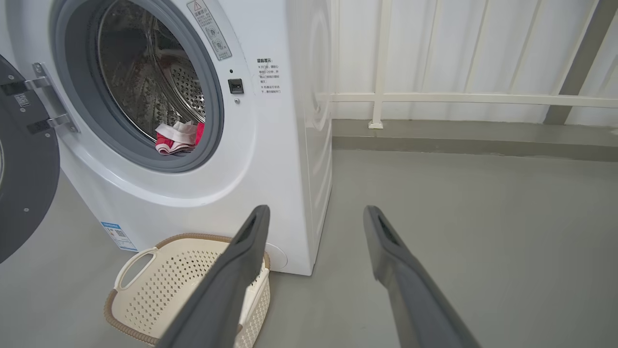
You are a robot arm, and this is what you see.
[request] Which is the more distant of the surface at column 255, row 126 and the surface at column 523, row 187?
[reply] the surface at column 523, row 187
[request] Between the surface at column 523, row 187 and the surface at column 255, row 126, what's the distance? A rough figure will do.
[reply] 0.96 m
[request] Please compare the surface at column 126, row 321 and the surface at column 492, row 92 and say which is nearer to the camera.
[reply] the surface at column 126, row 321
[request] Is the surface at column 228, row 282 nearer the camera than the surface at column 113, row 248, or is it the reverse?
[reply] the surface at column 228, row 282
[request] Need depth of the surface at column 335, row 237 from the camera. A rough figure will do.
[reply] 0.70 m
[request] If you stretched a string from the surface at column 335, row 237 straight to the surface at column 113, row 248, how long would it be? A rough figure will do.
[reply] 0.69 m
